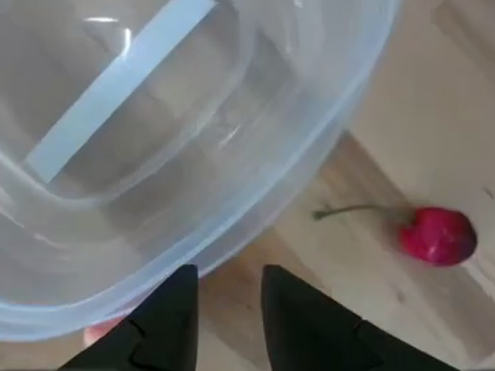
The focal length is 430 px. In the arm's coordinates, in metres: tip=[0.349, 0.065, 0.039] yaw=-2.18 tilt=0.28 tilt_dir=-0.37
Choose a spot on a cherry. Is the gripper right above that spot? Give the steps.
Cherry: at (435, 237)
Going straight down, the gripper lands at: (235, 255)
Error right in the image ≈ 0.068 m
Error up in the image ≈ 0.008 m
Image right, in the arm's axes = (cos(yaw), sin(yaw)) = (cos(-2.18), sin(-2.18)) = (-0.572, -0.820)
Image up, in the arm's axes = (-sin(yaw), cos(yaw)) = (0.820, -0.572)
Move = error right · image right + error up · image up = 0.068 · (-0.572, -0.820) + 0.008 · (0.820, -0.572) = (-0.032, -0.060) m
New position = tip + move = (0.349, 0.065) + (-0.032, -0.060) = (0.317, 0.005) m
Distance to move = √((-0.032)² + (-0.060)²) = 0.068 m
Lined up (within 0.02 m)? 0.068 ≥ 0.02, so no
